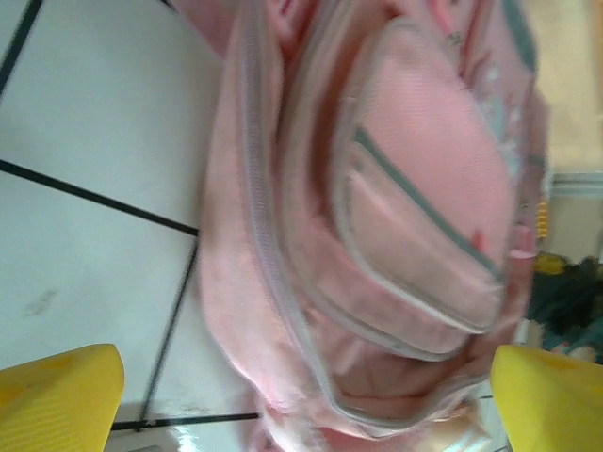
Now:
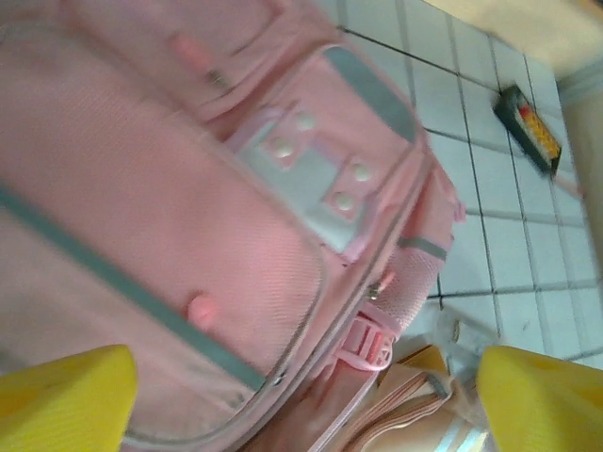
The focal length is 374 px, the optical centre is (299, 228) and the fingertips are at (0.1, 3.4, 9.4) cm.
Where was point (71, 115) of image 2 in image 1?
[423, 103]
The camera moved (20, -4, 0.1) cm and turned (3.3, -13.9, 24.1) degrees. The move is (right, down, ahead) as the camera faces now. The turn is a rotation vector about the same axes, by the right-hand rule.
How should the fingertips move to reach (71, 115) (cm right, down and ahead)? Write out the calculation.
Same point in image 1: (423, 103)
Lens distortion: small
Corrected for the turn = (423, 103) rotated by (-3.3, 13.9, -24.1) degrees = (462, 53)
Parallax in x = 462 - 71 = 391 px
Pixels from centre = 462 - 299 = 163 px
Depth = (focal length * move right - pixels from centre * move ahead) / parallax = (374 * 20 - 163 * 0.1) / 391 = (7480 - 16.3) / 391 = 7463.7 / 391 = 19.1 cm
Right of the camera ~ -11.8 cm
Down from the camera ~ -5.8 cm
Offset = (right, down, depth) - fingertips = (-11.8, -5.8, 19.1) - (0.1, 3.4, 9.4) = (-11.9, -9.2, 9.7) cm
Between the fingers? no
